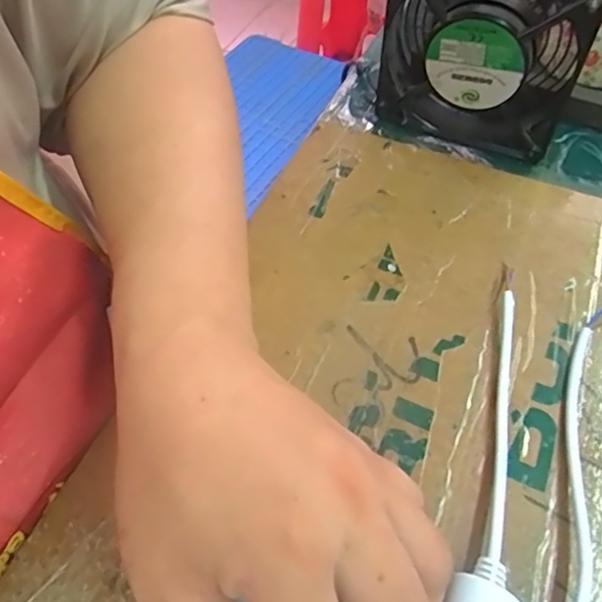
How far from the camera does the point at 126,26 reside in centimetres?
26.5

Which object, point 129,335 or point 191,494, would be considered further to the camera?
point 129,335

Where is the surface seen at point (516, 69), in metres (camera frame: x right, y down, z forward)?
(0.129, -0.139, 0.323)

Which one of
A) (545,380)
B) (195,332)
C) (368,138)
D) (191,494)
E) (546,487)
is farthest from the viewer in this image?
(368,138)

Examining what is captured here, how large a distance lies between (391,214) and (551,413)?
14.5 centimetres

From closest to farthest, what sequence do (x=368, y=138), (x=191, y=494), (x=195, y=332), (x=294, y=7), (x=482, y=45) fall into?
(x=191, y=494) < (x=195, y=332) < (x=482, y=45) < (x=368, y=138) < (x=294, y=7)

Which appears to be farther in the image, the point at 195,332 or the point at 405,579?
the point at 195,332

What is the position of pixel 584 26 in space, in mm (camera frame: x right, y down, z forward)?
(151, -147, 286)

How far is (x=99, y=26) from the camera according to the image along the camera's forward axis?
25.6 cm

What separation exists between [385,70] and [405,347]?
20.0 centimetres

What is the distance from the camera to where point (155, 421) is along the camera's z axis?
0.186 m

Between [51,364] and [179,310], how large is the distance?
0.080m

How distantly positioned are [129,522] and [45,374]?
96 mm

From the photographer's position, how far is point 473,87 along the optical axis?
343 mm

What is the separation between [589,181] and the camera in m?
0.359

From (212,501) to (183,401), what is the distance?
0.110ft

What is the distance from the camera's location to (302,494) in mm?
172

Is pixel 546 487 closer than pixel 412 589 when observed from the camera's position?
No

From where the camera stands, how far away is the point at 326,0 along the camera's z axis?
136.0cm

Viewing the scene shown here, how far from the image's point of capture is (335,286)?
12.29 inches

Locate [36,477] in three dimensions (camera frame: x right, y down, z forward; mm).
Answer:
(-107, 71, 234)

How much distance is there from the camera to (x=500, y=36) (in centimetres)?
31.1

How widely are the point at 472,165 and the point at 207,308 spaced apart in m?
0.234
